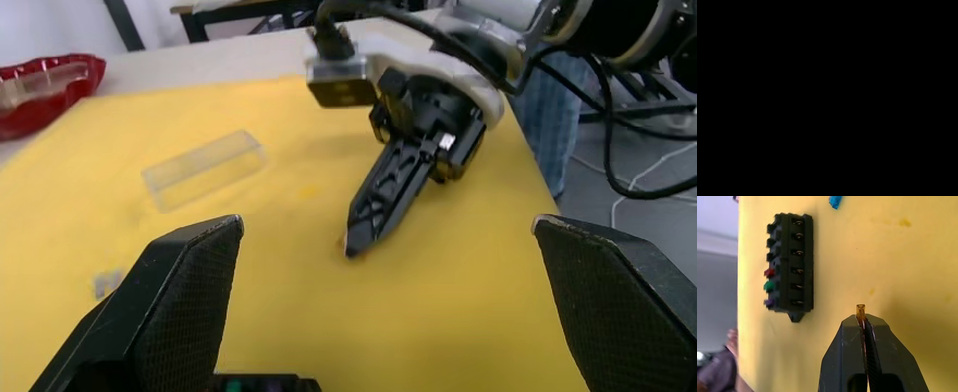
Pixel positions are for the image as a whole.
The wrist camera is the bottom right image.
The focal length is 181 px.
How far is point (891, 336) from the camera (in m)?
0.077
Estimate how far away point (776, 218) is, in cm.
16.9
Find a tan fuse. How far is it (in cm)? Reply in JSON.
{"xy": [860, 309], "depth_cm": 10.0}
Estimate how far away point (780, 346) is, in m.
0.239
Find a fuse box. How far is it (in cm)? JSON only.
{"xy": [789, 265], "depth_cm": 16.2}
